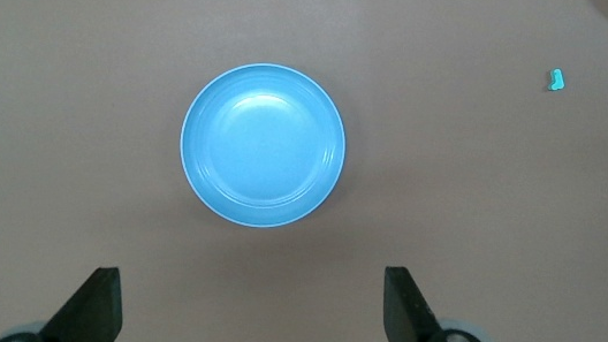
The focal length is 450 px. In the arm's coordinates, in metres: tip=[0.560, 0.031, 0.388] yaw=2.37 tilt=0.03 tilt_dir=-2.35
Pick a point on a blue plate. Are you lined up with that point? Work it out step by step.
Blue plate: pixel (261, 131)
Where the gripper would land: (274, 138)
Gap right in the image ≈ -0.015 m
Gap up in the image ≈ 0.009 m
Image right, in the arm's axes = (cos(yaw), sin(yaw)) = (cos(2.37), sin(2.37)) = (-0.717, 0.697)
Image up, in the arm's axes = (-sin(yaw), cos(yaw)) = (-0.697, -0.717)
Move = gap right × image right + gap up × image up = -0.015 × (-0.717, 0.697) + 0.009 × (-0.697, -0.717) = (0.004, -0.017) m
Goal = tip + move = (0.560, 0.031) + (0.004, -0.017) = (0.564, 0.014) m
Distance to move = √(0.004² + (-0.017)²) = 0.017 m
Lined up (within 0.02 m)? 0.017 < 0.02, so yes
